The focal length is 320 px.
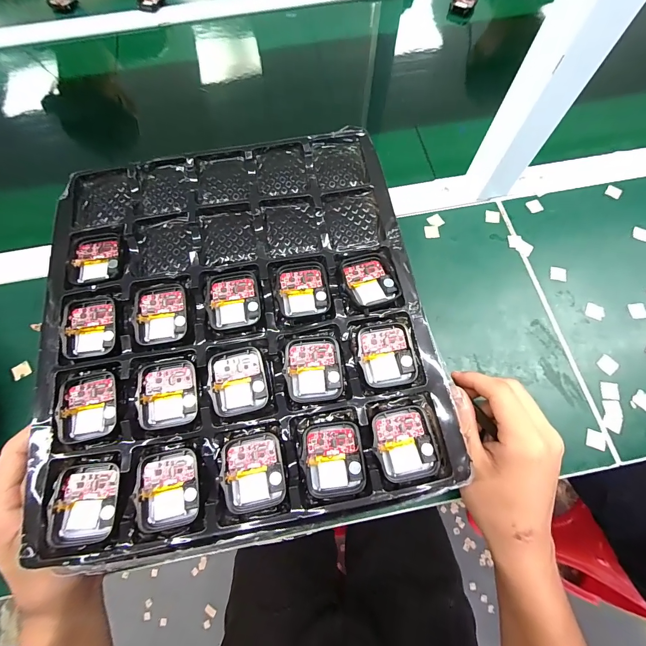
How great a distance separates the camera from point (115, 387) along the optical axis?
214mm

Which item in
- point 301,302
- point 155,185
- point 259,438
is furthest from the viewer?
point 155,185

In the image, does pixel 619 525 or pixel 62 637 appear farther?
pixel 619 525

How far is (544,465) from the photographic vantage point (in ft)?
0.75

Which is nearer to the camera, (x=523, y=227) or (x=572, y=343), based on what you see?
(x=572, y=343)

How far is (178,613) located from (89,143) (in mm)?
1328

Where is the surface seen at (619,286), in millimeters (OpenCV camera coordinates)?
(324, -40, 352)

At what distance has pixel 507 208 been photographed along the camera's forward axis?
385 millimetres

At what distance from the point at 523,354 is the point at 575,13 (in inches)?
10.64

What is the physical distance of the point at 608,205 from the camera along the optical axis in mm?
388

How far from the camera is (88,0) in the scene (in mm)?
551

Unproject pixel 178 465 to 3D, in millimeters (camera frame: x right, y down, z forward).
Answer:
(-90, 88, 200)

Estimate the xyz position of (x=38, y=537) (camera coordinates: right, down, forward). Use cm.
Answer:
(-16.2, 12.2, 18.4)

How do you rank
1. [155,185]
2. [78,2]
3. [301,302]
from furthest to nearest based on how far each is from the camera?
1. [78,2]
2. [155,185]
3. [301,302]

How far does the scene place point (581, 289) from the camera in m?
0.35

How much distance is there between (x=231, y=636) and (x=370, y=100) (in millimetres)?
974

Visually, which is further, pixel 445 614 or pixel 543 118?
pixel 445 614

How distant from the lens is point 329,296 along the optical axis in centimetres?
23.2

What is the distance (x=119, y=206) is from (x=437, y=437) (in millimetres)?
302

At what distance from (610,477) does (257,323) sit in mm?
481

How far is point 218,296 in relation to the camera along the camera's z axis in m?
0.23

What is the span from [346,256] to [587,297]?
286 mm

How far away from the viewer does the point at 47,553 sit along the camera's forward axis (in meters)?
0.18
